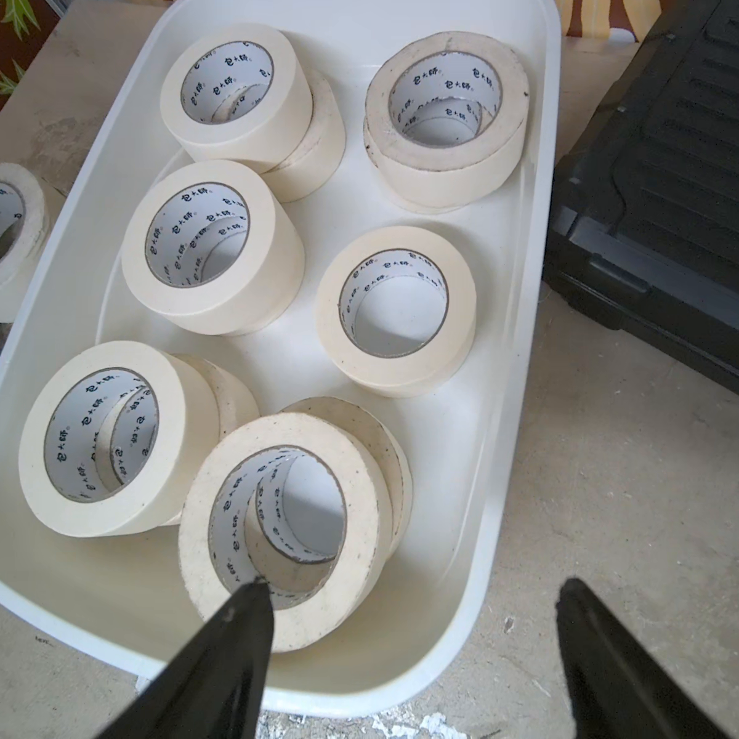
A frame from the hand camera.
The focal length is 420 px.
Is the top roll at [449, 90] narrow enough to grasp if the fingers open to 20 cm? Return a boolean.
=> True
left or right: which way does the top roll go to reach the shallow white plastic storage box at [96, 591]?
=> left
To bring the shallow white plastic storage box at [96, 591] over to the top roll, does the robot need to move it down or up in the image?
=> up
